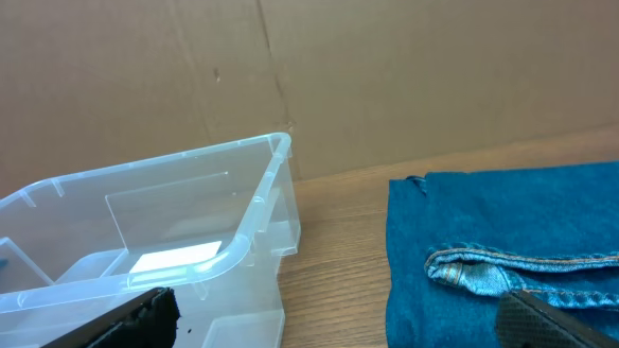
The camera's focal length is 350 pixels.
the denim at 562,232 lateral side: right
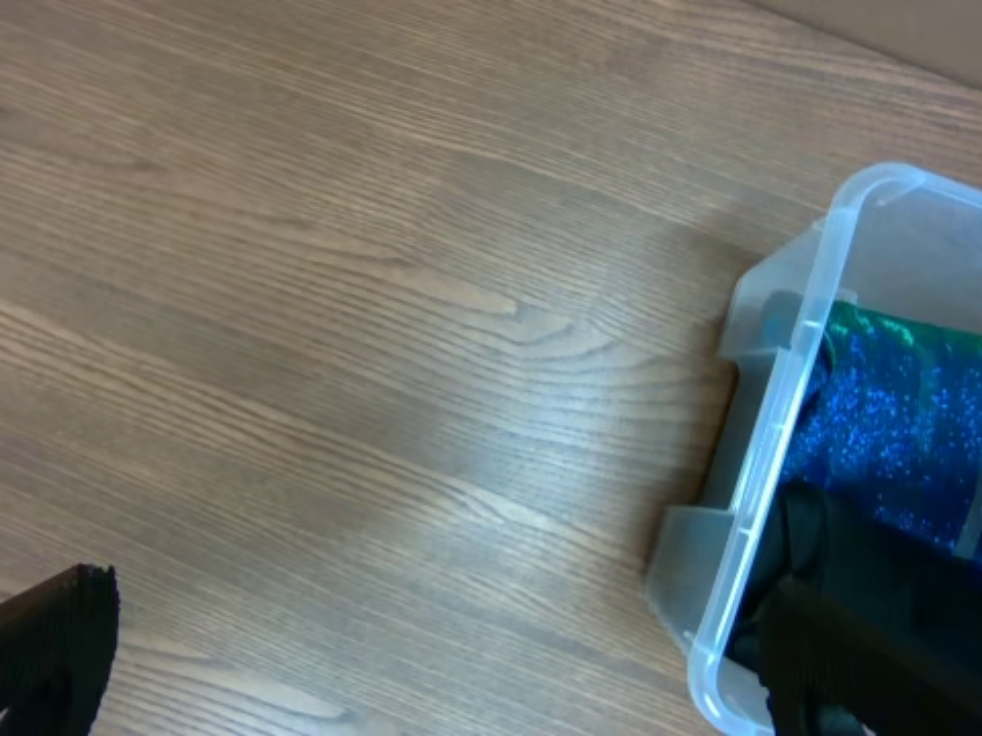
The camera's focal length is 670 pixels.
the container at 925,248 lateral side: right
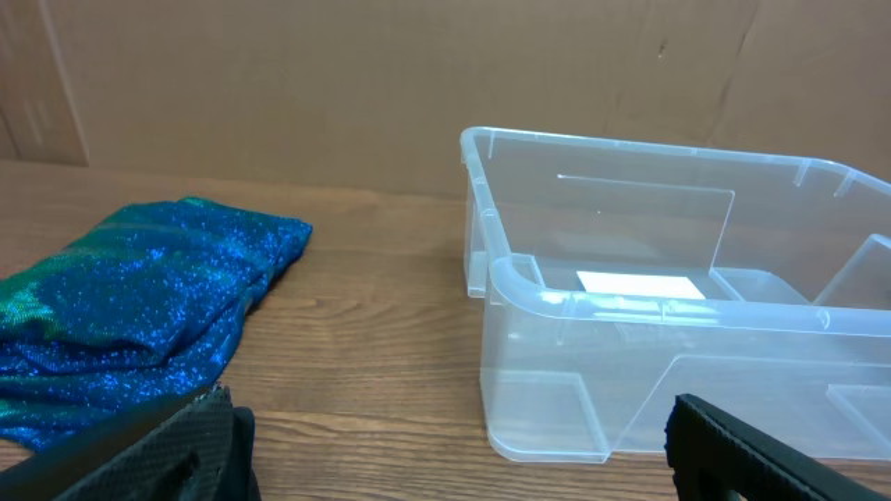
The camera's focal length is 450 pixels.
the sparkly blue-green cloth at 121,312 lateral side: left
